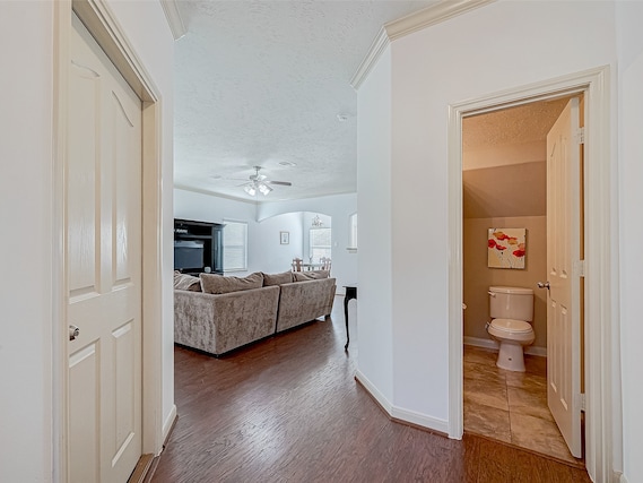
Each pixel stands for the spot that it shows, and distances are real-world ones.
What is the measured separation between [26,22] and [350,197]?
711cm

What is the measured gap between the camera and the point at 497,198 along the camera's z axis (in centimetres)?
343

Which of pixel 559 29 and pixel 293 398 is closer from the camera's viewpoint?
pixel 559 29

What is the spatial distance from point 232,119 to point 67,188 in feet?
9.50

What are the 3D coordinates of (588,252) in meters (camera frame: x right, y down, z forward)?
(1.36, 0.06, 1.64)

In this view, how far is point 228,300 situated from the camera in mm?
3295

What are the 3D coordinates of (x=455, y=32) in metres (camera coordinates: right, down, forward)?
(0.82, -1.28, 1.95)

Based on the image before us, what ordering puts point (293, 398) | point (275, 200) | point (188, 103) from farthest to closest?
point (275, 200) → point (188, 103) → point (293, 398)

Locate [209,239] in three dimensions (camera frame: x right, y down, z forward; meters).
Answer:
(-2.62, -0.05, 7.32)

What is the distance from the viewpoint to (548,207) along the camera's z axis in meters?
2.24

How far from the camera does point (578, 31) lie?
1.65 metres

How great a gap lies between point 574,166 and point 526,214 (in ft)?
6.12

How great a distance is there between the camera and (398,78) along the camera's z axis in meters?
2.14

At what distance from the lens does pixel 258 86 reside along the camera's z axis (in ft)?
9.13

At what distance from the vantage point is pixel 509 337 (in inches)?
113

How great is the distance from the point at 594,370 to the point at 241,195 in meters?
7.61

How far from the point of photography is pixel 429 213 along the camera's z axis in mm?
1995

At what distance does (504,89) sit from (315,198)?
6.49m

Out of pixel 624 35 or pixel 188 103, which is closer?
pixel 624 35

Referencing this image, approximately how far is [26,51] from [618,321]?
2.42 m

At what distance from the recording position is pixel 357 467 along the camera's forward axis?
167 centimetres

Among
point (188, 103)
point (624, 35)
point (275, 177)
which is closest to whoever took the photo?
point (624, 35)

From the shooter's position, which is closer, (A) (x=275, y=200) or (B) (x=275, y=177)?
(B) (x=275, y=177)
